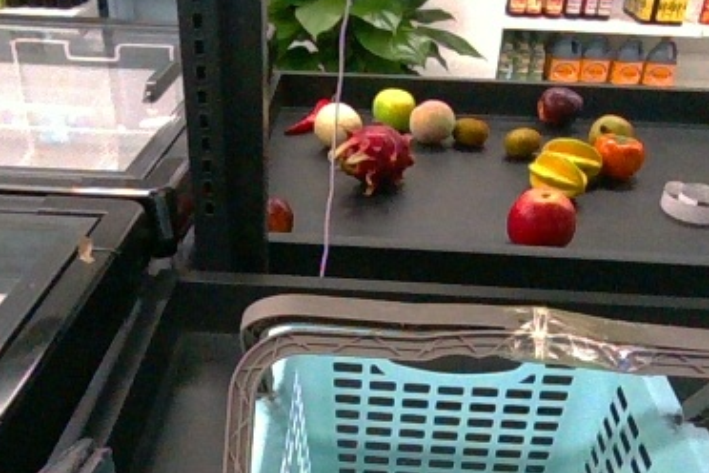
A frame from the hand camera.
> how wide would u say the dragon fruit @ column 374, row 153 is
107 mm
